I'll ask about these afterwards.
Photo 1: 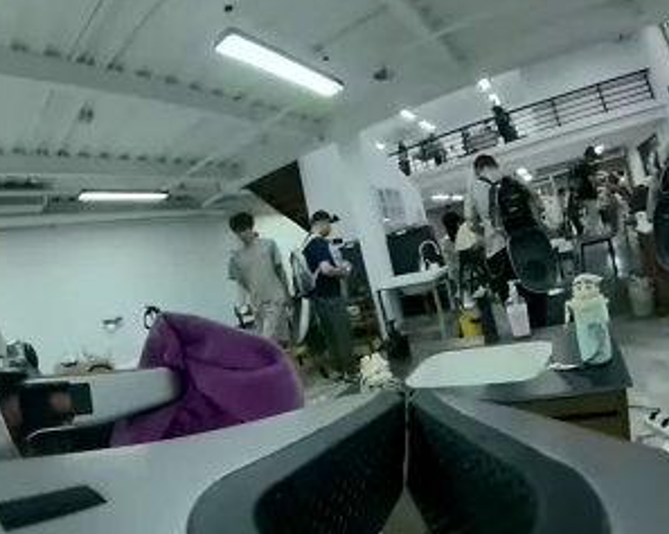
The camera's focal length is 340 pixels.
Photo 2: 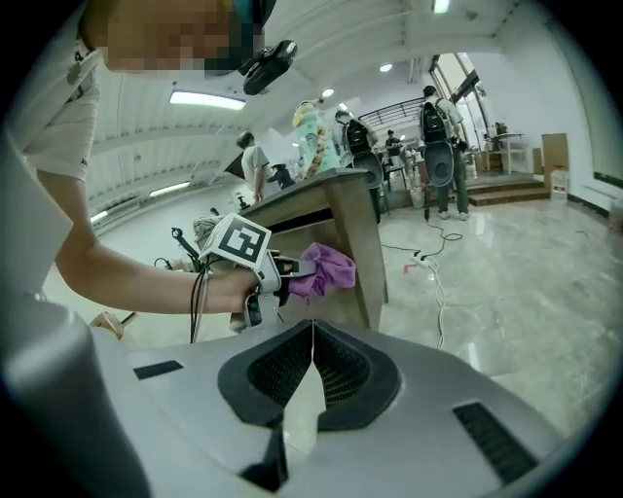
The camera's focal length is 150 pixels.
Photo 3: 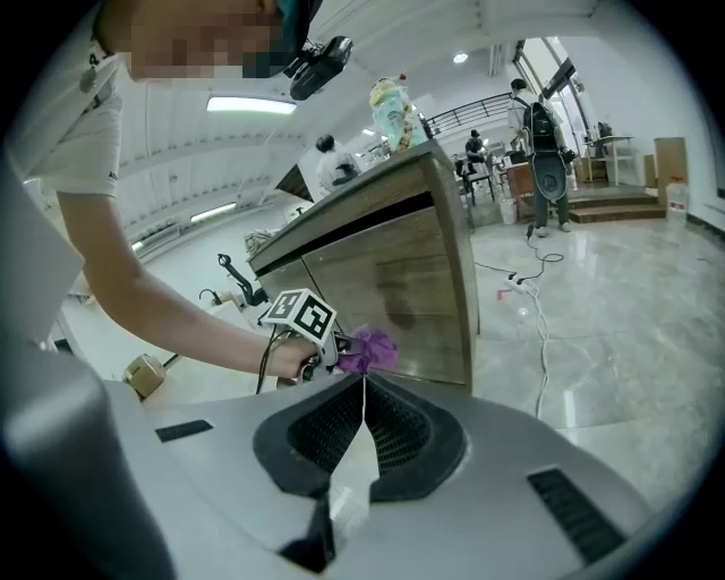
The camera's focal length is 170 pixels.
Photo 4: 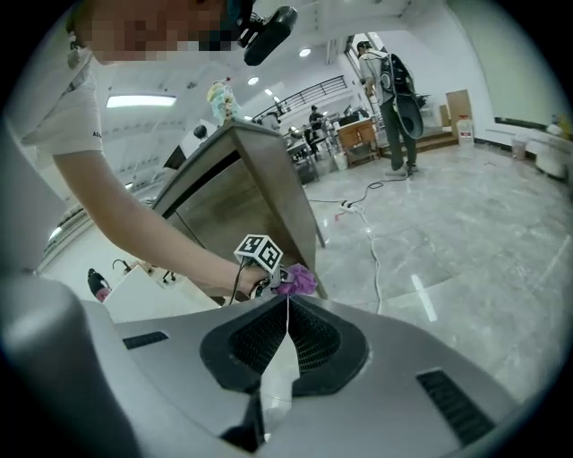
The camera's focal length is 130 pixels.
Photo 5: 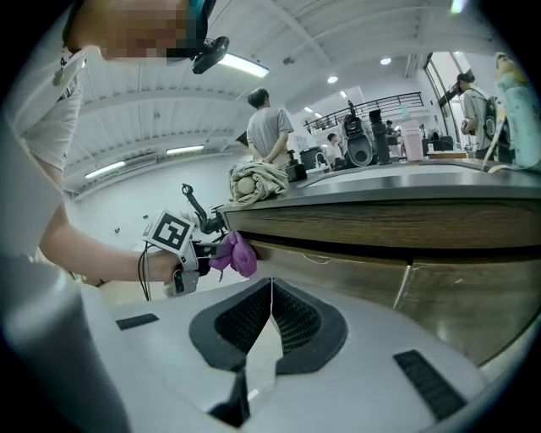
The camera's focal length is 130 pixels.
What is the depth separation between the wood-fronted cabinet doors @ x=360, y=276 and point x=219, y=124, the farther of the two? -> approximately 3.02 m
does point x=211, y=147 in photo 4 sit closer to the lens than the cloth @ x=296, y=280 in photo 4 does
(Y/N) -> Y
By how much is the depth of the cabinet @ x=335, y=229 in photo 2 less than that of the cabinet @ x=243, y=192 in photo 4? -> 0.05 m
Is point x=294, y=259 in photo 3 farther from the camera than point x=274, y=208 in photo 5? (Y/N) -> Y
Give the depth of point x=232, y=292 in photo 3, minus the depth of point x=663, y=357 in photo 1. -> 2.60 m
